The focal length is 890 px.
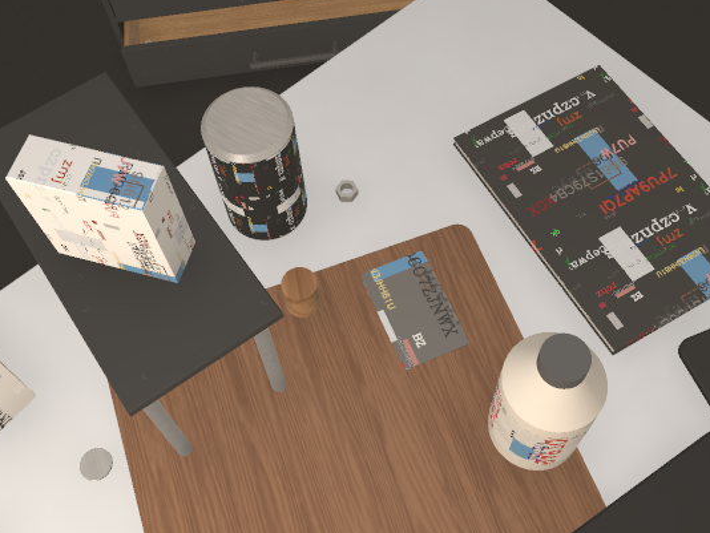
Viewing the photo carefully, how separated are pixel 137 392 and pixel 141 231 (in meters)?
0.09

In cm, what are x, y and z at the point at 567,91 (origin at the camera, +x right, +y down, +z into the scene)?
(18.3, -15.1, 76.6)

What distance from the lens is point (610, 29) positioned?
172.2 centimetres

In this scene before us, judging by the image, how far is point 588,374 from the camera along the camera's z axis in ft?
1.76

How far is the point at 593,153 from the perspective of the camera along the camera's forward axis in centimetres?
73.7

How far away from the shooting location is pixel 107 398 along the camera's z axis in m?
0.67

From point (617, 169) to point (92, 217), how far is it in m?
0.44

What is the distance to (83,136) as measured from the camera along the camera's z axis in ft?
1.88

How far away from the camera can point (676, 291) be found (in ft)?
2.23

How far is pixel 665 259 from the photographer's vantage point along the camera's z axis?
2.267 feet

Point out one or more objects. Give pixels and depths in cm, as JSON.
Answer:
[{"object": "book", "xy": [610, 208], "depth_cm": 71.3}, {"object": "cylinder", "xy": [301, 291], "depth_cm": 66.2}, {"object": "can", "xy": [255, 161], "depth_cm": 61.6}]

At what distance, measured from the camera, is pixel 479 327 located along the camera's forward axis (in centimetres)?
67.9

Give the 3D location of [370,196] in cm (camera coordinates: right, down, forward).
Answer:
(1.3, -5.8, 73.8)
